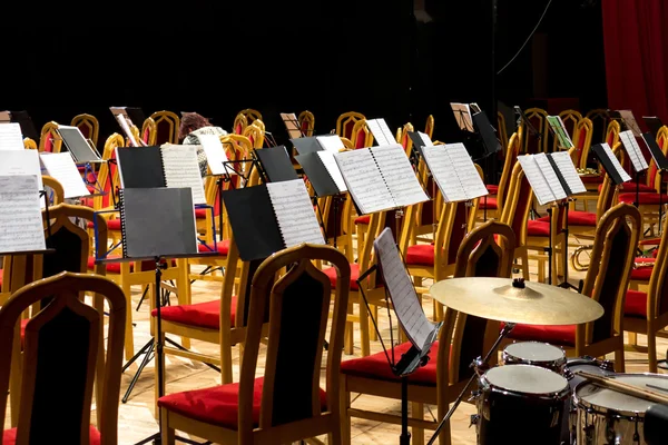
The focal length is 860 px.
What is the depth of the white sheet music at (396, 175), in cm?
370.1
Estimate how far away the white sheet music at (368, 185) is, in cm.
355.1
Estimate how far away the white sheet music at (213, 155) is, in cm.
534.4
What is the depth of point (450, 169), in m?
4.117
